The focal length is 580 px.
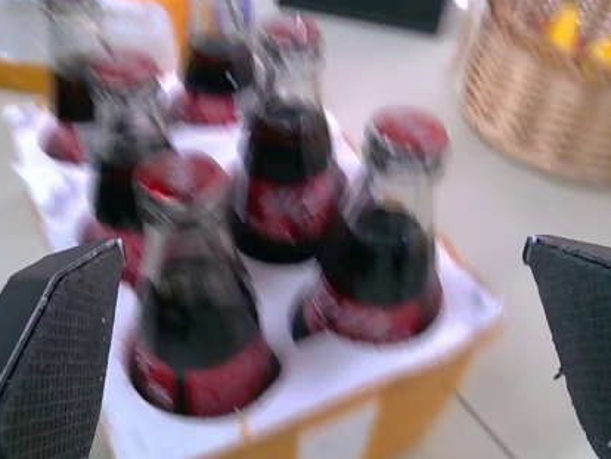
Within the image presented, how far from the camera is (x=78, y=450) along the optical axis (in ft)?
0.243

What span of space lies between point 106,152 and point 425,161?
0.128m

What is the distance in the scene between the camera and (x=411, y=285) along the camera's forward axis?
226 millimetres

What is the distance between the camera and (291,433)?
0.215 meters

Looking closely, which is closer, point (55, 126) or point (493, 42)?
point (55, 126)

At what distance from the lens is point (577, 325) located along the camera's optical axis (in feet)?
0.301

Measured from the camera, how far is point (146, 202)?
0.562 feet

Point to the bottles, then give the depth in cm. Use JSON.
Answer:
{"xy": [201, 313], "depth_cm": 19.0}

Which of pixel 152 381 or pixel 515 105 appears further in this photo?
pixel 515 105

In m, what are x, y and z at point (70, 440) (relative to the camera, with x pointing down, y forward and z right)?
(0.027, 0.071, -0.030)

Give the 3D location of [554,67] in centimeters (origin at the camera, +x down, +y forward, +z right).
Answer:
(-12.0, 45.0, 18.2)

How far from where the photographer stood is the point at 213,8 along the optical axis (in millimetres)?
321

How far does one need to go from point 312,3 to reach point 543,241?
64.4 cm

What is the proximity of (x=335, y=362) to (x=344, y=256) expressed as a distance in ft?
0.137

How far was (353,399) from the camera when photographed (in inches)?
8.79

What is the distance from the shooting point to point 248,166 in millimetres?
276

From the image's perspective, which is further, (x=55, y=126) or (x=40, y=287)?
(x=55, y=126)

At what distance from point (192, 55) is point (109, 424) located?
0.717 ft
